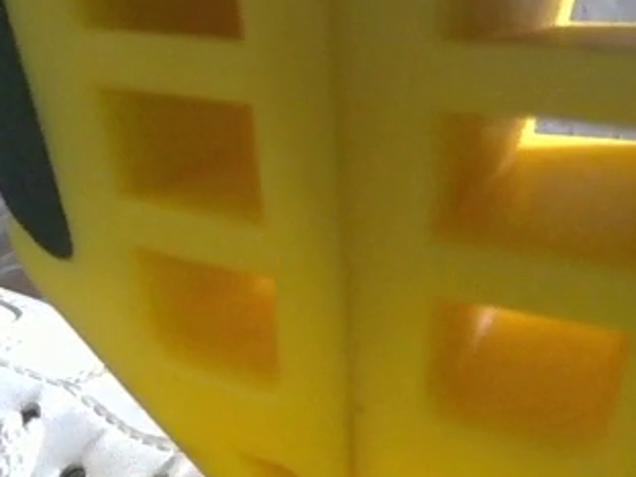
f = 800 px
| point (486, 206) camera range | 1.7 inches |
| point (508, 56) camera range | 1.4 inches |
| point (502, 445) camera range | 1.9 inches |
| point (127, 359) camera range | 2.3 inches |
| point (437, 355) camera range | 1.9 inches |
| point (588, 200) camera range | 1.7 inches |
